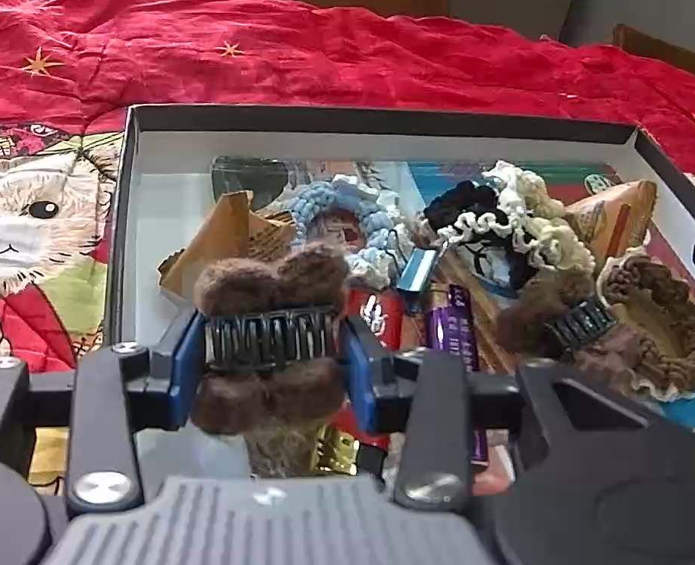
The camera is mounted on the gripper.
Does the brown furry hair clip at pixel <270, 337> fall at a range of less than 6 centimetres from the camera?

no

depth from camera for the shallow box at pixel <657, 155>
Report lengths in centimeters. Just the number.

32.4

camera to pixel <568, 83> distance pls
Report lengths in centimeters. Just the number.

45.5

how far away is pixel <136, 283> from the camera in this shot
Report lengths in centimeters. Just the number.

21.9

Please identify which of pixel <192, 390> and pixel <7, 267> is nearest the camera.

pixel <192, 390>

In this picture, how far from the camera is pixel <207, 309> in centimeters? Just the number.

14.3

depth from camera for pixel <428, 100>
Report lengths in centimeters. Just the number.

37.5

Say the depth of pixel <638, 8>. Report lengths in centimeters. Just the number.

117.8

